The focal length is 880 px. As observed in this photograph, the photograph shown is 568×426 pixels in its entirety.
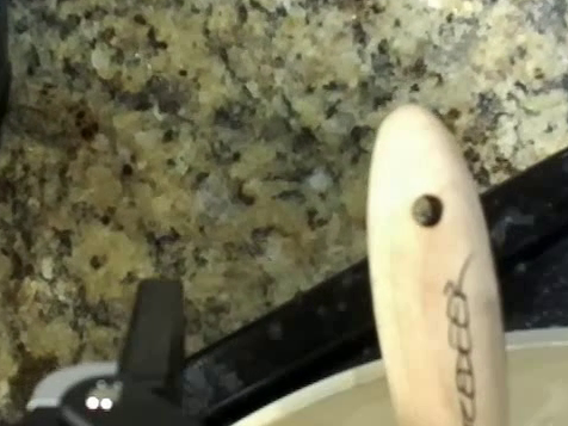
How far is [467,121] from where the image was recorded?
1.008 feet

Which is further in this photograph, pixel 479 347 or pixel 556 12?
pixel 556 12

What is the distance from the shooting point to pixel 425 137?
165mm

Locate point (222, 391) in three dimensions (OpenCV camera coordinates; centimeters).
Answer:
(-1.7, 5.0, 24.3)

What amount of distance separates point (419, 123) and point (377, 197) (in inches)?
0.64

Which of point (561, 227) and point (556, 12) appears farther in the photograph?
point (556, 12)

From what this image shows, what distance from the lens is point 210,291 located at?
1.022 feet

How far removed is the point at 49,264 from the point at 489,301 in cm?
20.8

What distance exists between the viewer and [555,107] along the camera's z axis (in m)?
0.30

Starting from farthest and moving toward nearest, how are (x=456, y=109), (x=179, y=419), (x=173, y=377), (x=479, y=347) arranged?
1. (x=456, y=109)
2. (x=479, y=347)
3. (x=173, y=377)
4. (x=179, y=419)

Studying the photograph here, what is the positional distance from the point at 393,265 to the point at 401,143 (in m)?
0.02

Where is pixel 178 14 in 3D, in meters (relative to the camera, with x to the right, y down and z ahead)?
(-0.040, -0.076, 0.335)

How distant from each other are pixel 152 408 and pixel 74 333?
214mm

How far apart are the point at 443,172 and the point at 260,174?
159 millimetres

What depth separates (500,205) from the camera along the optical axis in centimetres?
23.9

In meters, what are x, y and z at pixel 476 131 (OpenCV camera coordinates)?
(0.067, -0.028, 0.306)

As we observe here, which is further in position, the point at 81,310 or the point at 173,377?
the point at 81,310

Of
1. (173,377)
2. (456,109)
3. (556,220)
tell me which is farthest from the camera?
(456,109)

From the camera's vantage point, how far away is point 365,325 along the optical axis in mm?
240

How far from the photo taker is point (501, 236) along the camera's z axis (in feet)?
0.78

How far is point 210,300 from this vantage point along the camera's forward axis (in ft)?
1.02

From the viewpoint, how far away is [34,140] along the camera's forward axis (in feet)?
1.10

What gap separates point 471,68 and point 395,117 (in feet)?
0.49
